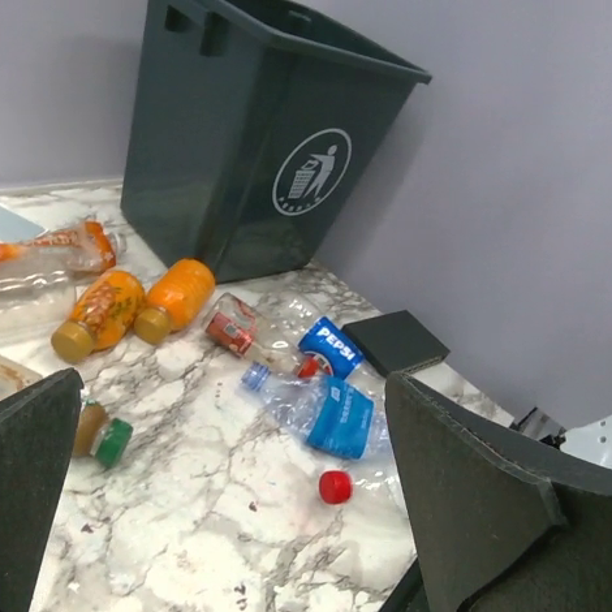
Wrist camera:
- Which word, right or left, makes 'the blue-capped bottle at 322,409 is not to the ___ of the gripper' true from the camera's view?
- Left.
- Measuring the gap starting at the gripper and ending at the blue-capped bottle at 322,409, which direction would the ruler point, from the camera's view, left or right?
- Right.
